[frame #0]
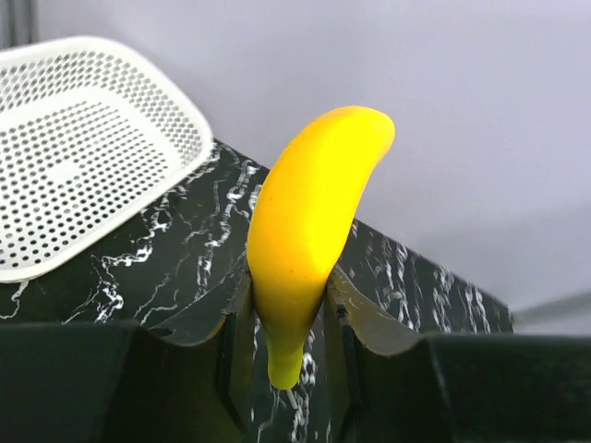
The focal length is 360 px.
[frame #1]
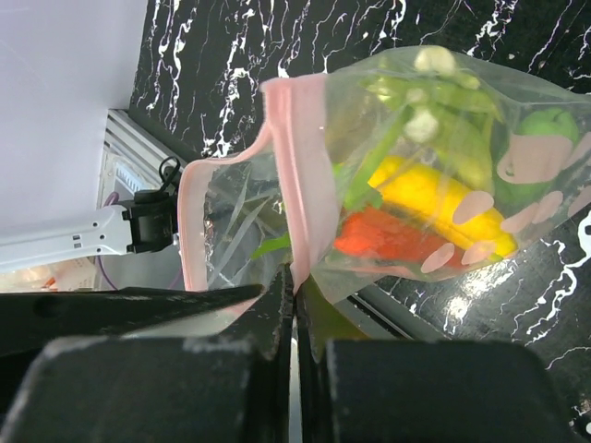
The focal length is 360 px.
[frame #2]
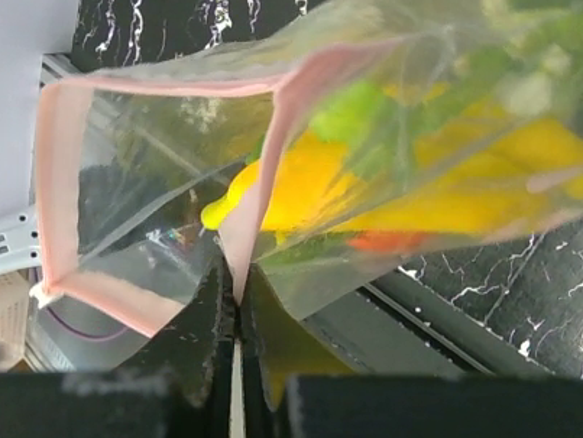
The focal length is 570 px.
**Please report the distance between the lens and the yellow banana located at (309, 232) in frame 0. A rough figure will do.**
The yellow banana located at (309, 232) in frame 0 sits 0.11m from the camera.

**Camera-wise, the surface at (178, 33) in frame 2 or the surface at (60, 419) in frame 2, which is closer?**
Of the surface at (178, 33) in frame 2 and the surface at (60, 419) in frame 2, nearest the camera position is the surface at (60, 419) in frame 2.

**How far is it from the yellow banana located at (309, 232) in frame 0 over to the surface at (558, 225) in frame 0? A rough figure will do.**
The distance of the yellow banana located at (309, 232) in frame 0 from the surface at (558, 225) in frame 0 is about 0.77m.

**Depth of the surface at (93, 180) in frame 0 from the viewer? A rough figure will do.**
The distance from the camera to the surface at (93, 180) in frame 0 is 0.51m.

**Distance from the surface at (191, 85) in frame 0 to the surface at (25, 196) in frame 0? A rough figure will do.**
The surface at (25, 196) in frame 0 and the surface at (191, 85) in frame 0 are 0.29m apart.

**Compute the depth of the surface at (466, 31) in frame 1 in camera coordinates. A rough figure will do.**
Looking through the camera, the surface at (466, 31) in frame 1 is about 0.35m away.

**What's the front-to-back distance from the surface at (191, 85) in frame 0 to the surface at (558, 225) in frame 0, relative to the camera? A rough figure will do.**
From the viewpoint, the surface at (558, 225) in frame 0 is farther than the surface at (191, 85) in frame 0 by approximately 0.11m.

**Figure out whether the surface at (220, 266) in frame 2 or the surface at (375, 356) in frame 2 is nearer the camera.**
Between the surface at (375, 356) in frame 2 and the surface at (220, 266) in frame 2, the lens is nearest to the surface at (220, 266) in frame 2.

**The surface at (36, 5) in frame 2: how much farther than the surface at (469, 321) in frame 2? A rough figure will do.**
The distance from the camera to the surface at (36, 5) in frame 2 exceeds that to the surface at (469, 321) in frame 2 by 0.24m.

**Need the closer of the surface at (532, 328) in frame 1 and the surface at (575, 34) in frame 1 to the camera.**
Comparing how far the surface at (532, 328) in frame 1 and the surface at (575, 34) in frame 1 are from the camera, the nearer is the surface at (575, 34) in frame 1.

